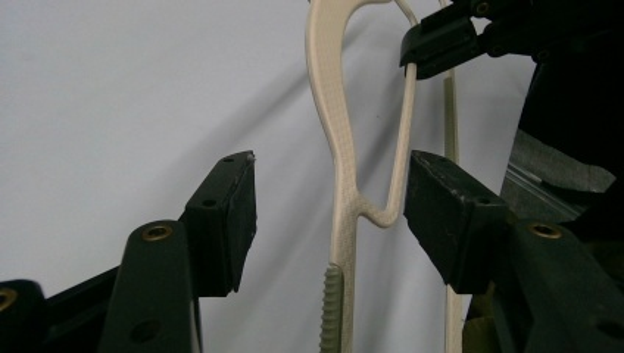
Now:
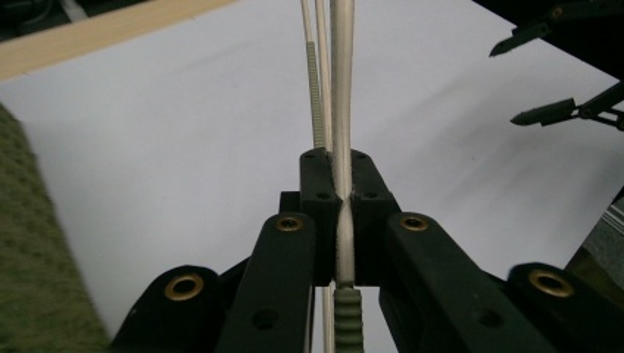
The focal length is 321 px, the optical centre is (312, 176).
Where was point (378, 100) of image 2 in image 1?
[254, 60]
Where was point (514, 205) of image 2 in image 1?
hidden
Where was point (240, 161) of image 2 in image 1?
[44, 170]
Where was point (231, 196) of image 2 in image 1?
[30, 232]
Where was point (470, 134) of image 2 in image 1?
[368, 90]
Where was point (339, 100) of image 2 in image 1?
moved
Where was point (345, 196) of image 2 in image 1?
moved
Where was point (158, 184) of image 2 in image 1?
out of view
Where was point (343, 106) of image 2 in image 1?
moved
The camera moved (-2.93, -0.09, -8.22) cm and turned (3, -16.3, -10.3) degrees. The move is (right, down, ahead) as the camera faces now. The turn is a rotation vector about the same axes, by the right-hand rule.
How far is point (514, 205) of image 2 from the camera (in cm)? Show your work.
Match in image 1: hidden, so can't triangulate
Estimated depth ≈ 31.5 cm
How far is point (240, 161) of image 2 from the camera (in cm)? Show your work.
Match in image 1: (44, 170)
Lens distortion: small
With the camera's turn undone = (44, 170) rotated by (-3, 16.3, 10.3) degrees = (175, 154)
Disparity in x = 175 - 240 = -65 px
Pixels from centre = 175 - 312 = -137 px
Depth = (focal length · move right - pixels from centre · move ahead) / disparity = (321 · (-2.93) - (-137) · (-8.22)) / (-65) = (-940.53 - 1126.14) / (-65) = -2066.67 / (-65) = 31.8 cm
